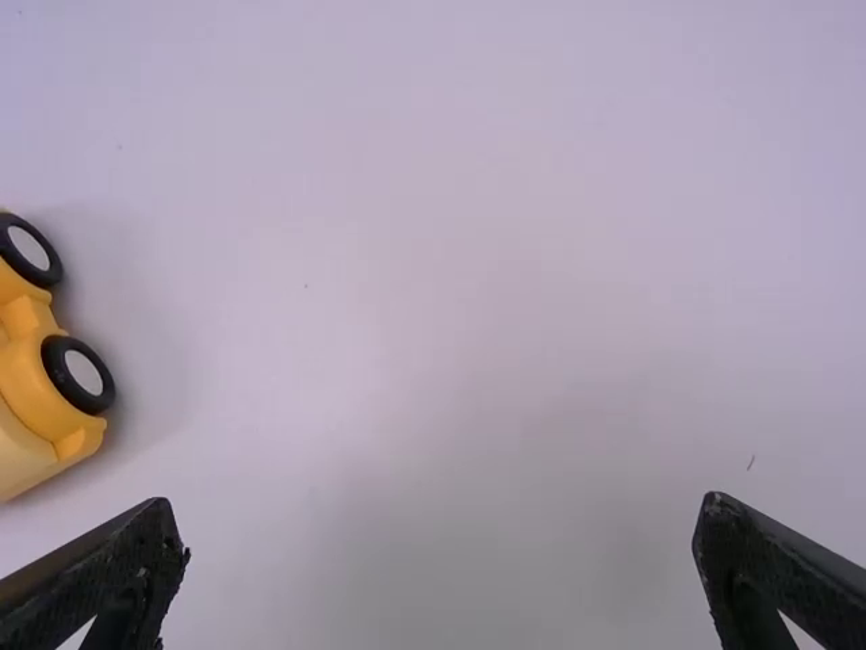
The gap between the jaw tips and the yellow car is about 125 mm.
